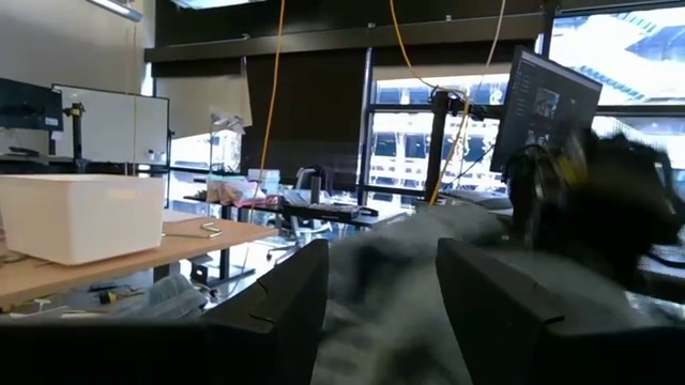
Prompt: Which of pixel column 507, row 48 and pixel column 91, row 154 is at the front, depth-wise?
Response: The closer one is pixel column 507, row 48.

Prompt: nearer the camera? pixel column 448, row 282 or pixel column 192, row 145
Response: Pixel column 448, row 282 is closer.

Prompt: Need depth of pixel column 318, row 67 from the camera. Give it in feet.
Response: Around 11.5 ft.

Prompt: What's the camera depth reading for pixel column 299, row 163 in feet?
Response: I'd estimate 12.0 ft.

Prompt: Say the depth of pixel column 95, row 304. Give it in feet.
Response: The depth is 7.5 ft.

